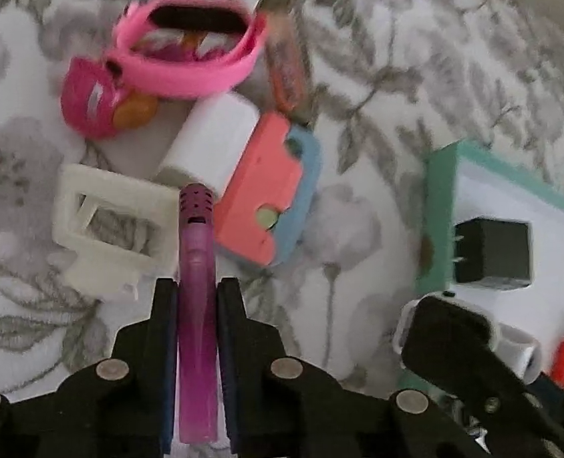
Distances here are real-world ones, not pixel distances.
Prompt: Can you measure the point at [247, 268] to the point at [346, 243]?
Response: 5.7 cm.

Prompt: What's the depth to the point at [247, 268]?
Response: 19.3 cm.

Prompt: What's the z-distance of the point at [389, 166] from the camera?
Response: 23.8 cm.

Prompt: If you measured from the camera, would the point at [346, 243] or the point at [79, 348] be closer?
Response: The point at [79, 348].

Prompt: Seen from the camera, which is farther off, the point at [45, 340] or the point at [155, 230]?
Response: The point at [155, 230].

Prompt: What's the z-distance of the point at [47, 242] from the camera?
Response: 15.8 cm.

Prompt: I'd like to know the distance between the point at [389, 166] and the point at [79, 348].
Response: 19.2 cm.

